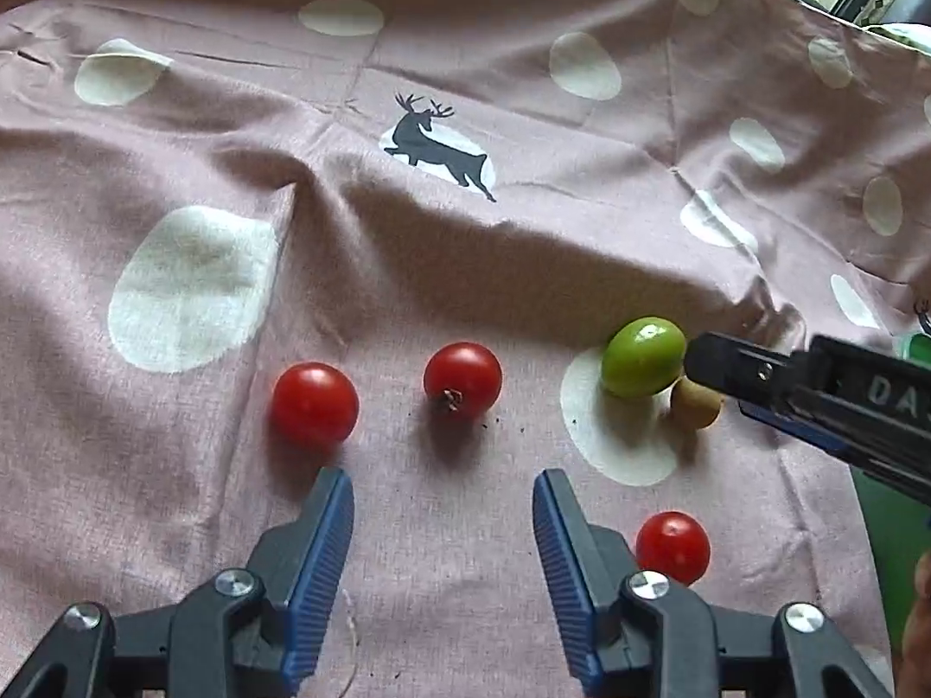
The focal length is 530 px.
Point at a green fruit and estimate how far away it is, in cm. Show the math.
Position in the image: (644, 356)
Opposite edges: (643, 317), (643, 397)
Size in pixels = 397 - 317 = 80 px
Actual size ≈ 3.5 cm
Depth = focal length × actual size / size in pixels = 530 × 3.5 / 80 = 23.2 cm
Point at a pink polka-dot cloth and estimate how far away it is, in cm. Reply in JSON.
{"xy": [355, 86], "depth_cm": 29.7}
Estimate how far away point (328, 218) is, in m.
0.192
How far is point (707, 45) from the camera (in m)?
0.409
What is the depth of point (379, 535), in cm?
16.1
